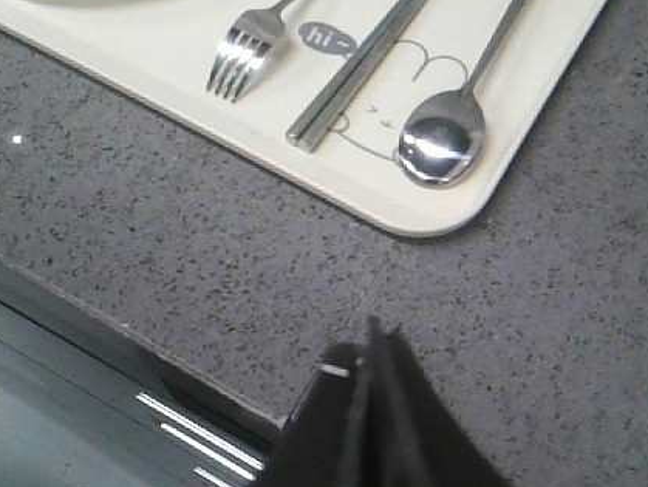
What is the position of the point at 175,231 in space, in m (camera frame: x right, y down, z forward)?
(-0.064, -0.006, 0.331)

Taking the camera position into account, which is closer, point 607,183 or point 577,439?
point 577,439

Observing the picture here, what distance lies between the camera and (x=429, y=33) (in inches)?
14.92

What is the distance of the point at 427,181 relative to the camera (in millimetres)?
336

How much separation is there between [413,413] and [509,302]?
0.753 feet

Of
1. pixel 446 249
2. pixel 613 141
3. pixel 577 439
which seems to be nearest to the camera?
pixel 577 439

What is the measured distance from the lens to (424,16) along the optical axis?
1.260 feet

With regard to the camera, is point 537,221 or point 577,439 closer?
point 577,439

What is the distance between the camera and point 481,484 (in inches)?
3.01

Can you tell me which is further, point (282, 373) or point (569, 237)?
point (569, 237)

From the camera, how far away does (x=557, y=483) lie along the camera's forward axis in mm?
278

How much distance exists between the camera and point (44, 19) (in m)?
0.387

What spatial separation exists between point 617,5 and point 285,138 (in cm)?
19.1

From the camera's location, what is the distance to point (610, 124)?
1.151 feet

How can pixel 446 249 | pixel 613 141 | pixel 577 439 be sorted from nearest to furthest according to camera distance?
pixel 577 439
pixel 446 249
pixel 613 141

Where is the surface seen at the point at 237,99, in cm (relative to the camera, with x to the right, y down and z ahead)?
(-4.1, -6.8, 36.0)

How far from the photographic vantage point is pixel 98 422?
1.160m

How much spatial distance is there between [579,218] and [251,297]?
14.5 cm

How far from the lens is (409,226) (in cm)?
31.4

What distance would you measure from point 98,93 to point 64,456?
2.954 feet

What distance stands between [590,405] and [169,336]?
16.5 cm

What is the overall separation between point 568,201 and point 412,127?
7.7 cm

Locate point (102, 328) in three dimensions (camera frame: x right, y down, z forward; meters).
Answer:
(-0.091, 0.034, 0.321)
